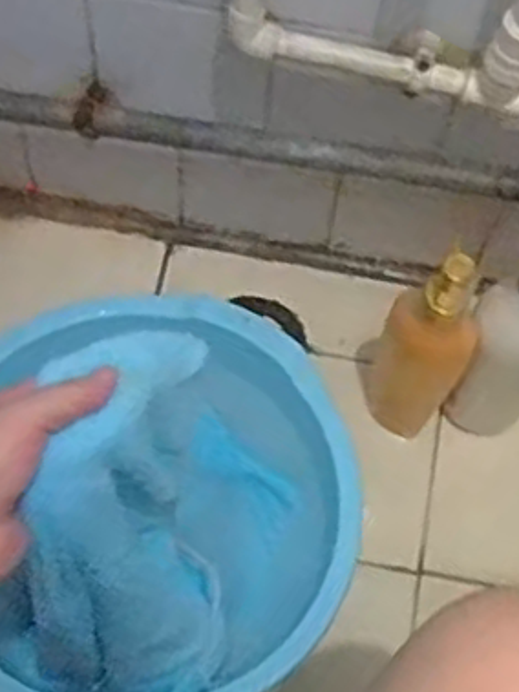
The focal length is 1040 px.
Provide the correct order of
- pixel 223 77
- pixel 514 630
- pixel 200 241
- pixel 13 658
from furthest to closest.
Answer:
pixel 200 241 > pixel 223 77 > pixel 13 658 > pixel 514 630

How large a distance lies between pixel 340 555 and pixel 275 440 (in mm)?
102

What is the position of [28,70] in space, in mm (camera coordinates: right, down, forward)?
(-201, -239, 925)

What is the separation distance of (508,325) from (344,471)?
7.72 inches

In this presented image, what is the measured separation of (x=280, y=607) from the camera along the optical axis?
2.555ft

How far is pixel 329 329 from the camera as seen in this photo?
1065 mm

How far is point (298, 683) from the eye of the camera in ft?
2.885

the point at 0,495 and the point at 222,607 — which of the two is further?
the point at 222,607

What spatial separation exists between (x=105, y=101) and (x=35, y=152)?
0.153 metres

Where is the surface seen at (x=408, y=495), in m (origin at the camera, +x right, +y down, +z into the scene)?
(0.144, 0.145, 1.000)

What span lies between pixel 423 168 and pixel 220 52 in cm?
19.0

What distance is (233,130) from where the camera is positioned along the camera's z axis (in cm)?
89.5

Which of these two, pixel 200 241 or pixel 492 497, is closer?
pixel 492 497

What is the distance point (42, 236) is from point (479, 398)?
468 millimetres

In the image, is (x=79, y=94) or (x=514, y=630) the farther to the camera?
(x=79, y=94)

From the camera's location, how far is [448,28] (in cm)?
78.7

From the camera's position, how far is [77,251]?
1081mm

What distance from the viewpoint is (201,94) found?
2.874 feet

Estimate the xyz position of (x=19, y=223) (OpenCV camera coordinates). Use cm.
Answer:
(-24.6, -12.5, 107.6)

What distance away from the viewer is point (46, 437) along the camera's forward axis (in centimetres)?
47.4

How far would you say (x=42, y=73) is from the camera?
36.30 inches

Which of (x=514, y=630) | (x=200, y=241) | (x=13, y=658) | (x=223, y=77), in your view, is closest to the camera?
(x=514, y=630)

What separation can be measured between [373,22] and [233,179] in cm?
29.7
